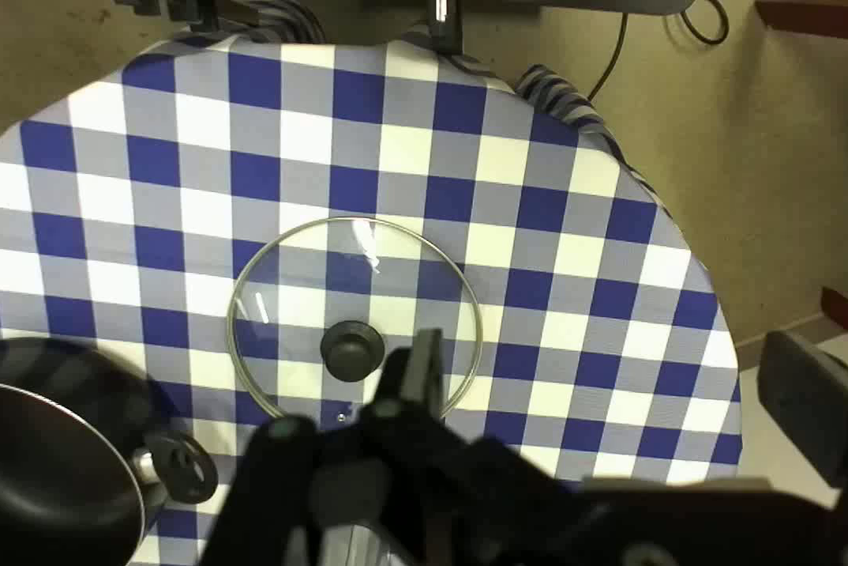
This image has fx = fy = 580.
Question: Moving the lid toward the pot @ (88, 463): up or down, as seen in the picture?
Answer: down

Question: Which direction, right or left, gets the pot @ (88, 463) over to the dark knob?
Answer: right

Question: Check this for me: is the dark knob wider than 30 millimeters? Reply YES or NO.
Answer: YES.

